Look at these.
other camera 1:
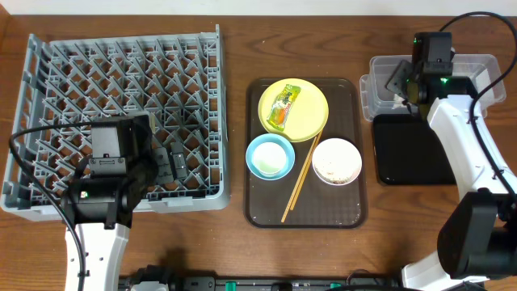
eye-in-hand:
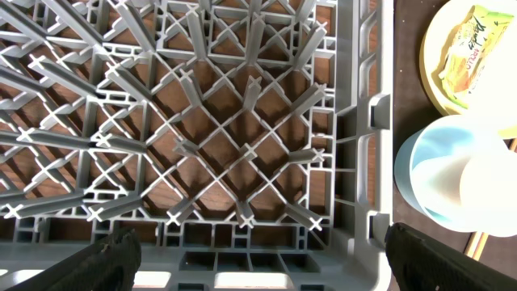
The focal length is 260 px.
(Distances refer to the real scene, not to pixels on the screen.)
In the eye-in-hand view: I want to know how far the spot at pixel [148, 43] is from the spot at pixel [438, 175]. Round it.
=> 31 cm
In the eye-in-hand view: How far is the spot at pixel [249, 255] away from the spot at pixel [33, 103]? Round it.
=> 27 cm
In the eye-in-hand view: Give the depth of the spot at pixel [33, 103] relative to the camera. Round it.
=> 27 cm
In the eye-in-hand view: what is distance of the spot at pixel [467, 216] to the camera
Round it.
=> 22 cm
